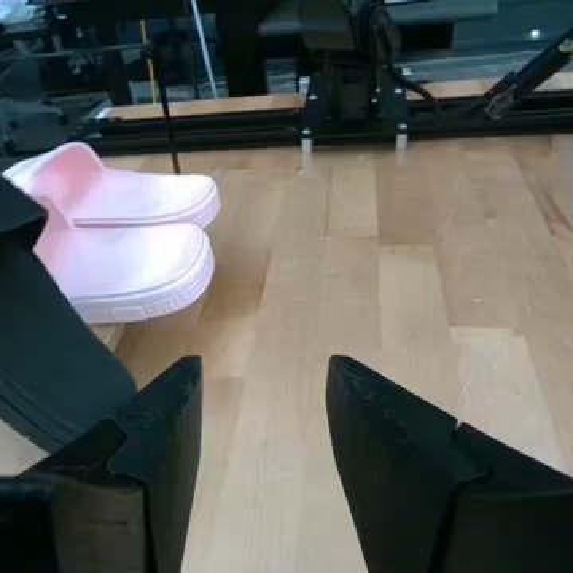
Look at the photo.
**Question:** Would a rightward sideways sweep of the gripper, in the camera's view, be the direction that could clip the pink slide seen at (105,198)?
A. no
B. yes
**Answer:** A

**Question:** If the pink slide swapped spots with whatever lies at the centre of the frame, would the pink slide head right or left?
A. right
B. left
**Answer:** A

